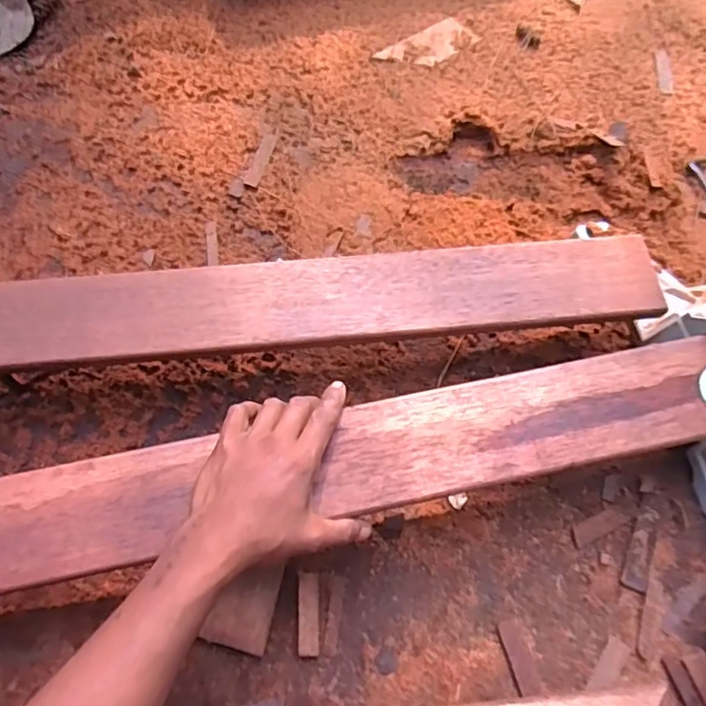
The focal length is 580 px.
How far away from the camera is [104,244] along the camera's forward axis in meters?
0.646

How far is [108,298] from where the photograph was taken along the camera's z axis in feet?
1.747

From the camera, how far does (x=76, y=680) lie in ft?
1.112

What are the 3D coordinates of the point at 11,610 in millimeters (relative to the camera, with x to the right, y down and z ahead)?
(-309, 232, 512)

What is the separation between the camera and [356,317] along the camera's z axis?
1.785ft

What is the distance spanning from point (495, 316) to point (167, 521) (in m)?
0.343

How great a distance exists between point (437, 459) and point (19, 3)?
30.82 inches

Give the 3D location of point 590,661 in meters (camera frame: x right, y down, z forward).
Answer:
(0.208, 0.272, 0.533)

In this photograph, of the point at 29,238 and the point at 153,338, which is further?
the point at 29,238

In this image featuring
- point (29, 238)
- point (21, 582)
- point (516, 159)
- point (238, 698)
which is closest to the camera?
point (21, 582)

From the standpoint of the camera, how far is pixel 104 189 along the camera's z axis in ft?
2.213

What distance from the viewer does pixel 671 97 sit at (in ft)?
2.573

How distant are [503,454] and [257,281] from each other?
0.891 feet

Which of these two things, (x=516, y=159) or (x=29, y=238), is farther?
(x=516, y=159)

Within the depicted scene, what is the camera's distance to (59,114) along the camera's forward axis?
705mm

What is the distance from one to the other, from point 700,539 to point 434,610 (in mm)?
261

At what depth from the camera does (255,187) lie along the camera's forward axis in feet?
2.212

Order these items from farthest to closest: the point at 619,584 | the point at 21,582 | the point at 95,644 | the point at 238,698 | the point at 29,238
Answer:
the point at 29,238 → the point at 619,584 → the point at 238,698 → the point at 21,582 → the point at 95,644

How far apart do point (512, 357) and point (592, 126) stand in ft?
1.100

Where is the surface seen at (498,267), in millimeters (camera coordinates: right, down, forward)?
(142, -85, 574)

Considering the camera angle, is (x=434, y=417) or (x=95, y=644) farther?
(x=434, y=417)

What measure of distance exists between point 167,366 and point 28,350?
0.132m

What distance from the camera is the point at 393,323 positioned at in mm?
547
